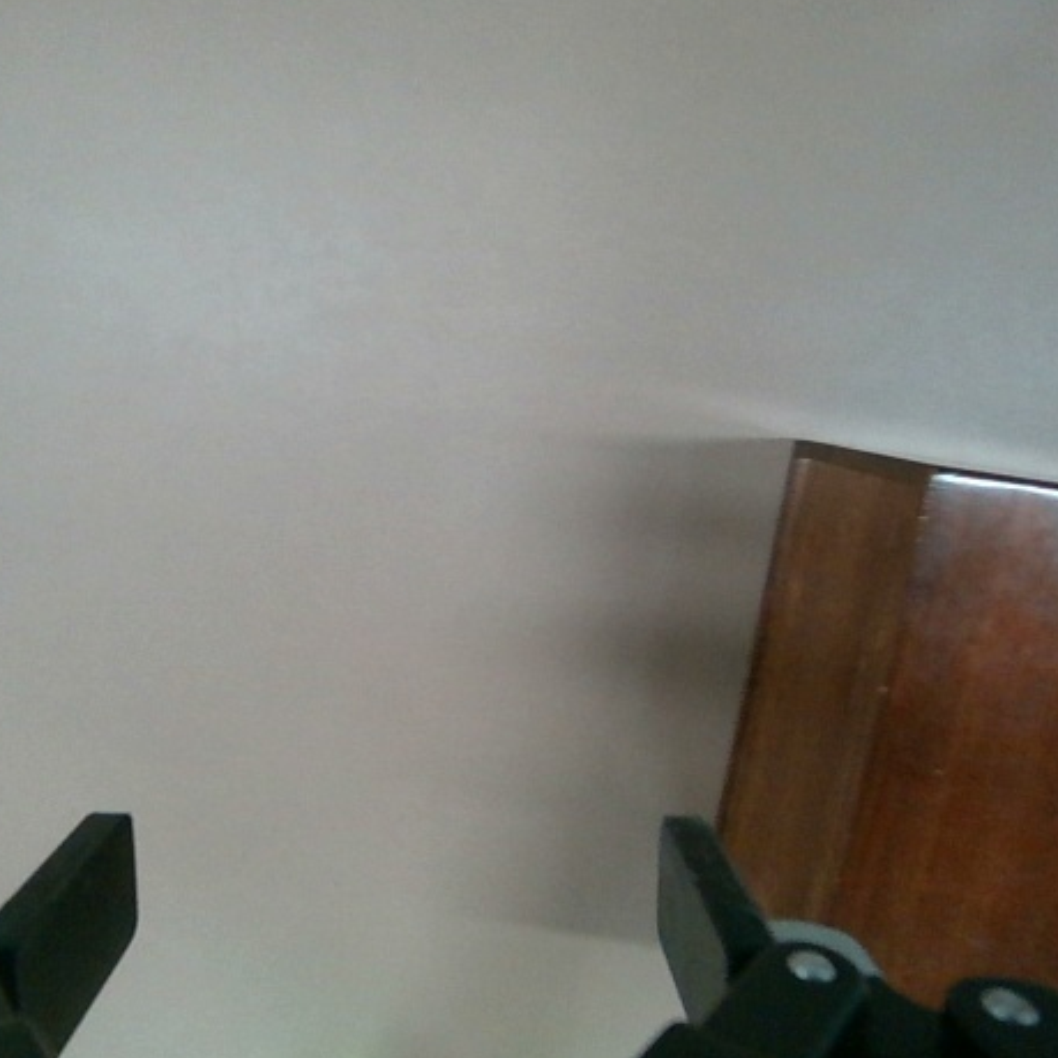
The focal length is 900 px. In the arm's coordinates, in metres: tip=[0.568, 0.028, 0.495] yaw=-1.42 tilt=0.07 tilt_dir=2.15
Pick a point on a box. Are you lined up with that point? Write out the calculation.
Box: pixel (953, 750)
Going straight down, the gripper lands at: (479, 531)
Gap right in the image ~ 0.244 m
Gap up in the image ~ -0.089 m
Image right, in the arm's axes = (cos(yaw), sin(yaw)) = (cos(-1.42), sin(-1.42)) = (0.150, -0.989)
Image up, in the arm's axes = (-sin(yaw), cos(yaw)) = (0.989, 0.150)
Move = gap right * image right + gap up * image up = 0.244 * (0.150, -0.989) + (-0.089) * (0.989, 0.150) = (-0.051, -0.255) m
New position = tip + move = (0.568, 0.028) + (-0.051, -0.255) = (0.517, -0.227) m
Distance to move = sqrt((-0.051)**2 + (-0.255)**2) = 0.260 m
Lined up (within 0.02 m)? 0.260 >= 0.02, so no
